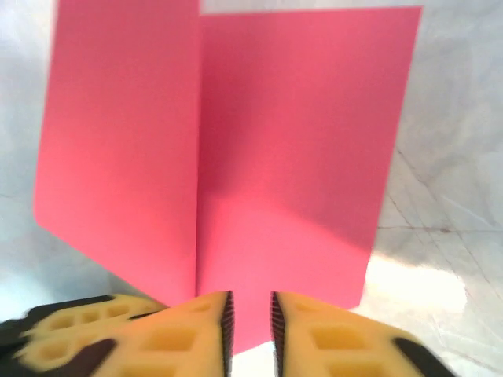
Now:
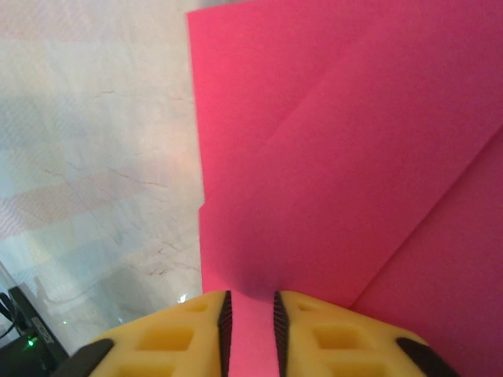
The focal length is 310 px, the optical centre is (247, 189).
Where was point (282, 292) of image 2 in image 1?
on the gripper
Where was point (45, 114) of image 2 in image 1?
out of view
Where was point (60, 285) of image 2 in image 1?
out of view
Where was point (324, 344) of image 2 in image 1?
on the gripper
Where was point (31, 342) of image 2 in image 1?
out of view
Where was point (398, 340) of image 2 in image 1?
on the gripper
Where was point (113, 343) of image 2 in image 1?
on the gripper
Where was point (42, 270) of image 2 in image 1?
out of view
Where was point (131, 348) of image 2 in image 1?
on the gripper
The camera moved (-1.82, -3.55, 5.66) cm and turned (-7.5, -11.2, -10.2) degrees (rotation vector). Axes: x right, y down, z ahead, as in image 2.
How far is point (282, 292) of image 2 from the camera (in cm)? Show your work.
Match in image 1: it moves with the camera, so can't triangulate
Depth by eye ≈ 8.6 cm
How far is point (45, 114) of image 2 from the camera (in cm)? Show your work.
Match in image 1: out of view, so can't triangulate
Depth by eye ≈ 17.0 cm
